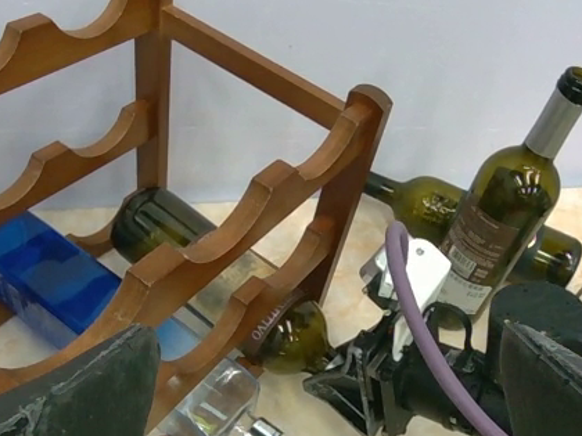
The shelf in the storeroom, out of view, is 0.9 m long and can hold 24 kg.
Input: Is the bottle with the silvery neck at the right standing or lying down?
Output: Standing
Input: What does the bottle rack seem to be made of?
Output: Brown wood
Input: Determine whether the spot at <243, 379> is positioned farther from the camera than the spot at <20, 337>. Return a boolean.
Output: false
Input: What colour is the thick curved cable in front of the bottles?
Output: The curved cable is purple.
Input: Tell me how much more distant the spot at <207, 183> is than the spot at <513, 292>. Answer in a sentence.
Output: The distance from the camera to the spot at <207, 183> exceeds that to the spot at <513, 292> by 34.4 cm.
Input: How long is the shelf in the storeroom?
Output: The shelf in the storeroom is 0.9 m long.
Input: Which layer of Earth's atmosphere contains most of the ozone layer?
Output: Most of the ozone layer is in the stratosphere.
